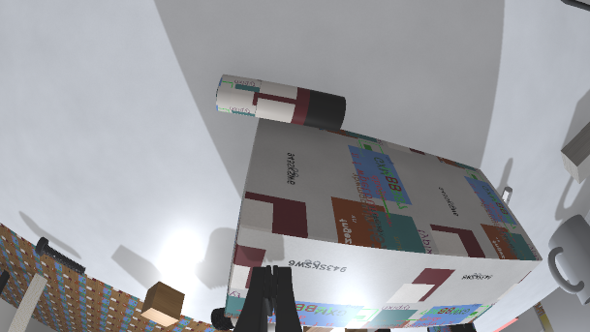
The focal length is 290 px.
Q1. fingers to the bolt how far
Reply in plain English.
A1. 0.304 metres.

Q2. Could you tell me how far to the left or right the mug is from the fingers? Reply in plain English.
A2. It's 0.347 metres to the right.

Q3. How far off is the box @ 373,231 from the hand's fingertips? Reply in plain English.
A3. Distance is 0.043 metres.

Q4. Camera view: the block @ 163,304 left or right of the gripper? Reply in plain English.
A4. Hmm, left.

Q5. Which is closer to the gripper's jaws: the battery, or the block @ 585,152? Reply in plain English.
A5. That would be the battery.

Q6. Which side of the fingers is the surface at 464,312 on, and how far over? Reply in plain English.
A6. 0.119 metres to the right.

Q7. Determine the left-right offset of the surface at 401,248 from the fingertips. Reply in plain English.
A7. It comes to 0.051 metres to the right.

